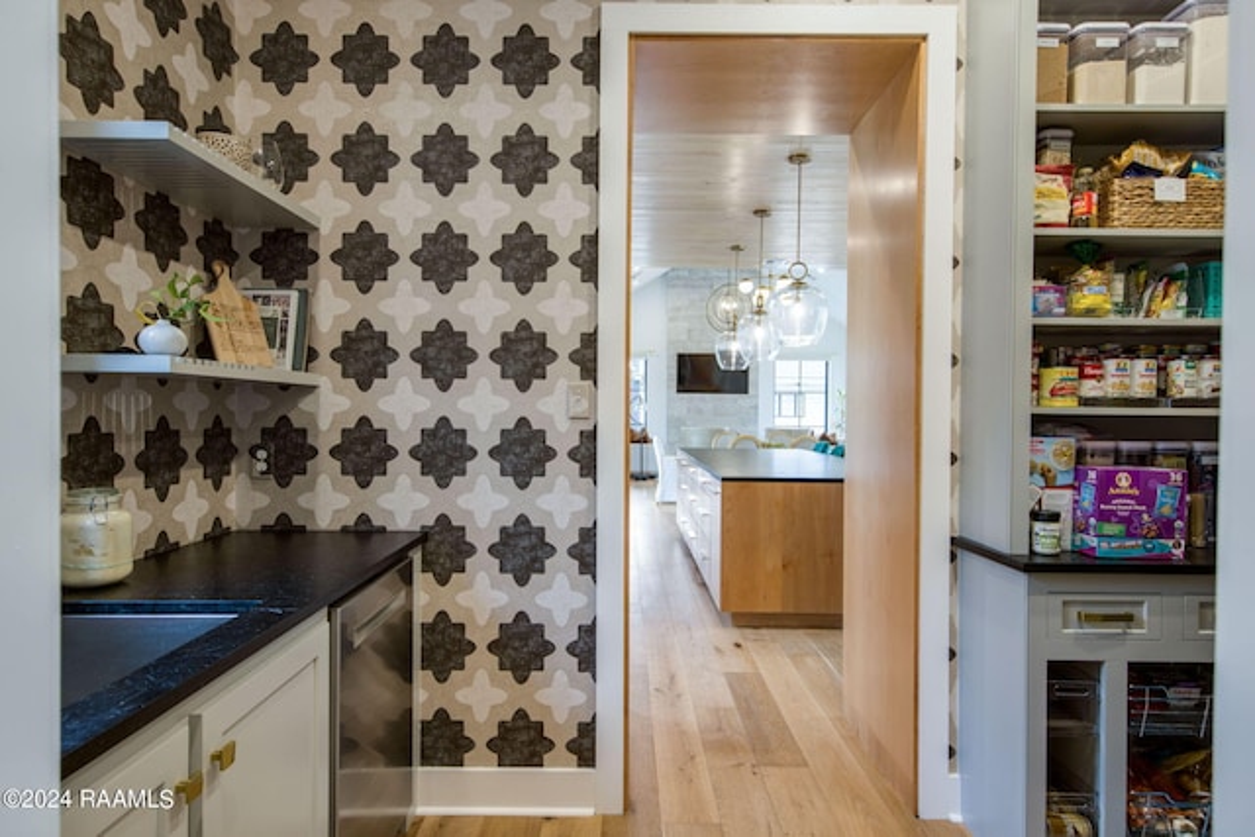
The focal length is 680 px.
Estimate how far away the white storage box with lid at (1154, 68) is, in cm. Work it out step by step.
Edge pixels: (1158, 22), (1158, 105)
Physical size ≈ 22.6 cm
Apparent size = 105 - 22 = 83 px
Distance from the camera = focal length × physical size / apparent size = 680 × 22.6 / 83 = 185.2 cm
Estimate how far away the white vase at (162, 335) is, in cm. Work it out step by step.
Edge pixels: (135, 338), (188, 338)
Physical size ≈ 11.2 cm
Apparent size = 188 - 135 = 53 px
Distance from the camera = focal length × physical size / apparent size = 680 × 11.2 / 53 = 143.7 cm
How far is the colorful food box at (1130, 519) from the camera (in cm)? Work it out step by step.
Edge pixels: (1073, 513), (1188, 513)
Physical size ≈ 30.3 cm
Apparent size = 1188 - 1073 = 115 px
Distance from the camera = focal length × physical size / apparent size = 680 × 30.3 / 115 = 179.2 cm
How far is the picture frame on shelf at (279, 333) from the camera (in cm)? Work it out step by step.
Edge pixels: (288, 288), (288, 370)
Physical size ≈ 24.2 cm
Apparent size = 370 - 288 = 82 px
Distance from the camera = focal length × physical size / apparent size = 680 × 24.2 / 82 = 200.7 cm
